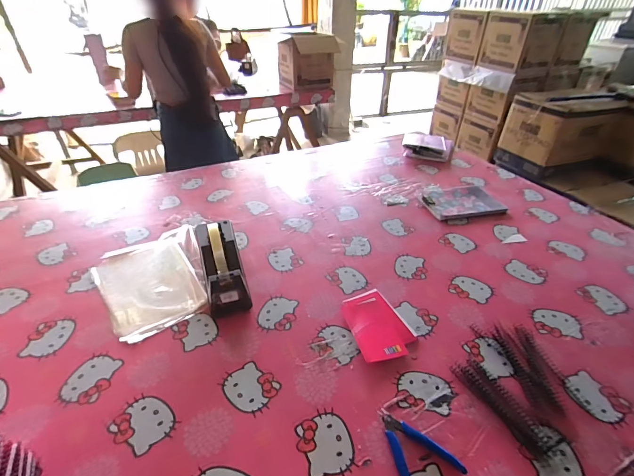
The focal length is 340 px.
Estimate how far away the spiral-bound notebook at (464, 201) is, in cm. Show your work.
Opposite edges: (421, 195), (507, 210)
True size ≈ 26.1 cm
Size in the image = √((507 - 421)² + (210 - 195)²) = 87 px
Distance = focal length · true size / size in the image = 340 · 26.1 / 87 = 102.0 cm
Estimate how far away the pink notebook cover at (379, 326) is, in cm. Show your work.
Opposite edges: (363, 293), (396, 358)
True size ≈ 13.7 cm
Size in the image = √((396 - 363)² + (358 - 293)²) = 73 px
Distance = focal length · true size / size in the image = 340 · 13.7 / 73 = 63.8 cm
